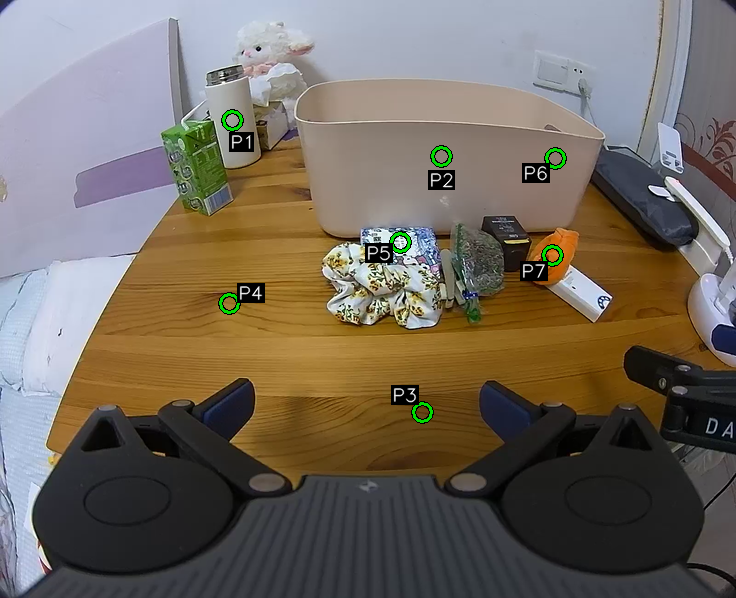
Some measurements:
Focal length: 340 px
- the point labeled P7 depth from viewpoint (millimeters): 252
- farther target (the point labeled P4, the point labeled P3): point labeled P4
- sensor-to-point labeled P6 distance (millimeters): 248
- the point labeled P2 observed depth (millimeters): 246
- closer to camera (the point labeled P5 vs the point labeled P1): point labeled P5
